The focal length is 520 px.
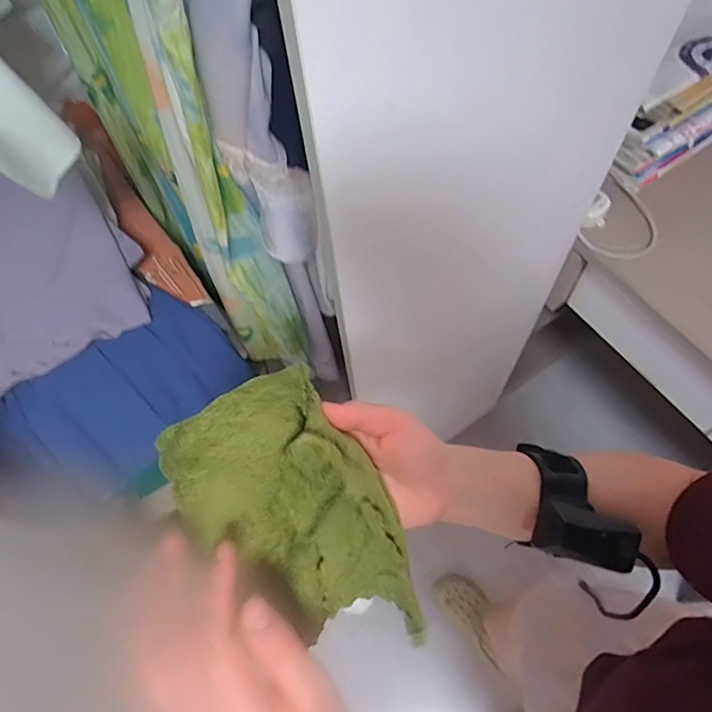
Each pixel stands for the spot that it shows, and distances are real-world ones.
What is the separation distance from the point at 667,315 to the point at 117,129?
2.598ft

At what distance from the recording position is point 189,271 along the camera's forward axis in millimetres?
694

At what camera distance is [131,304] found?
0.60m

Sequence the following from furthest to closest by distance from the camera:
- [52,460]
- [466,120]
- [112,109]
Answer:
[466,120] > [112,109] > [52,460]

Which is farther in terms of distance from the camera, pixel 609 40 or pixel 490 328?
pixel 490 328

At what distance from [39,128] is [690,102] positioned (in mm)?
879

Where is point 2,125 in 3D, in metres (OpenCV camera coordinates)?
(-0.255, -0.166, 0.375)

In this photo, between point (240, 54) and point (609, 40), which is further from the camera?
point (609, 40)

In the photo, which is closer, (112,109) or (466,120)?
(112,109)

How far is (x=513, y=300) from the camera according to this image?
40.83 inches

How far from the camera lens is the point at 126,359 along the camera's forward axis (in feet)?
1.96

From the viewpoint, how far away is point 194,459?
0.28 m

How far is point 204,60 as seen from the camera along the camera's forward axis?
1.321 ft

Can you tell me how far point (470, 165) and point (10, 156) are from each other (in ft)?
2.39

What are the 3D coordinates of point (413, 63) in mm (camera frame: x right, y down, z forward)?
(104, -529, 939)

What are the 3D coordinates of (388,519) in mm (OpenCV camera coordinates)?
(20, 97, 309)

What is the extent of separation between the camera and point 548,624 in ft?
2.08

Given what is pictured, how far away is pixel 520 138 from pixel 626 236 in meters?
0.23

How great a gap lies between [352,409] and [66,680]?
0.38 metres

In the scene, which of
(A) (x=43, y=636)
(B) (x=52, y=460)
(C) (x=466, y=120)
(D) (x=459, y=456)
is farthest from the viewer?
(C) (x=466, y=120)

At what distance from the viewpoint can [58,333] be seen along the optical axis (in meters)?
0.58

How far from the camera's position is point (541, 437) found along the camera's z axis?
1390mm

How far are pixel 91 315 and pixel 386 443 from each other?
1.384 feet
